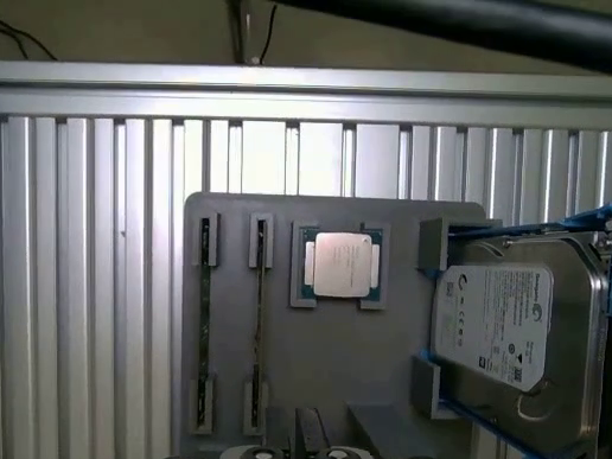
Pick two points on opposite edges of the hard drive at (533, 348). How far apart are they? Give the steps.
Physical size ≈ 10.1 cm
Edge pixels: (533, 233), (533, 452)
Apparent size = 452 - 233 = 219 px
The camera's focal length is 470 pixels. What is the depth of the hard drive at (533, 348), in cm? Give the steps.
Distance = focal length * physical size / apparent size = 470 * 10.1 / 219 = 21.7 cm
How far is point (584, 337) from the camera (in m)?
0.183
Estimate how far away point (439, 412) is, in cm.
29.2
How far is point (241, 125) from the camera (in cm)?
32.6
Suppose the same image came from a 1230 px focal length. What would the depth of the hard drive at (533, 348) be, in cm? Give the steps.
Distance = focal length * physical size / apparent size = 1230 * 10.1 / 219 = 56.7 cm
